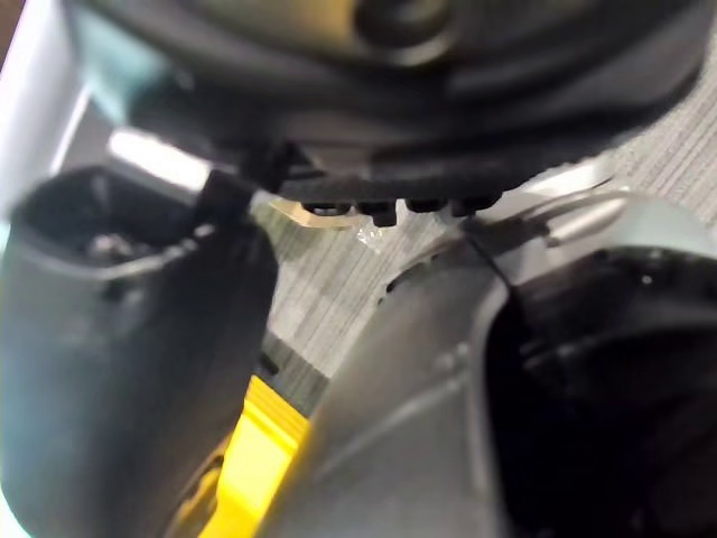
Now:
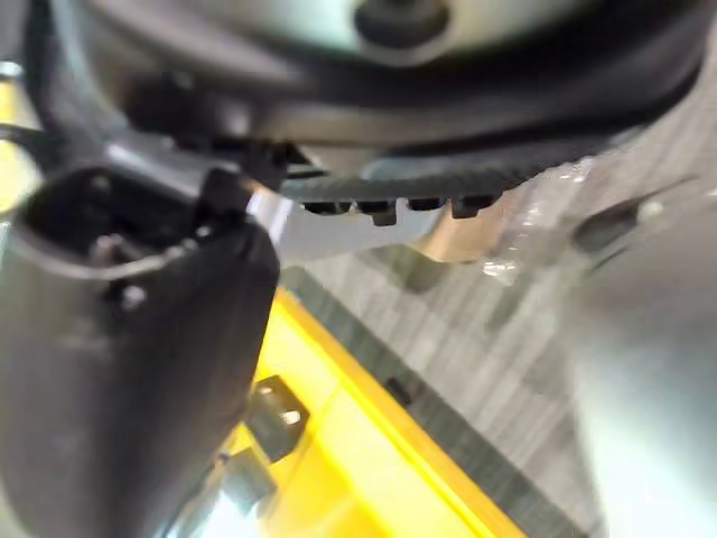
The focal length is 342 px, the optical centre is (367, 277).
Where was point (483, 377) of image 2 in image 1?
[349, 340]
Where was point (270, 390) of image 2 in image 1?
hidden
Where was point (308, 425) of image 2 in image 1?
hidden
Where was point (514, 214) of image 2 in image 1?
hidden
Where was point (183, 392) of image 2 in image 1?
on the gripper
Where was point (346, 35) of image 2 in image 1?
moved
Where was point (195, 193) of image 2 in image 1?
moved
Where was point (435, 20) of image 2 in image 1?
on the gripper
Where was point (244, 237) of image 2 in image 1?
on the gripper
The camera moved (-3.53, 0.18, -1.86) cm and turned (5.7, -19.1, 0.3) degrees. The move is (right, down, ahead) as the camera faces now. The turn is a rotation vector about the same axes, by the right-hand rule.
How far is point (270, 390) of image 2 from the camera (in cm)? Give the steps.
Match in image 1: hidden, so can't triangulate
Depth by eye ≈ 69.6 cm
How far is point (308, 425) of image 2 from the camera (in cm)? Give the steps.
Match in image 1: hidden, so can't triangulate
Depth by eye ≈ 70.9 cm
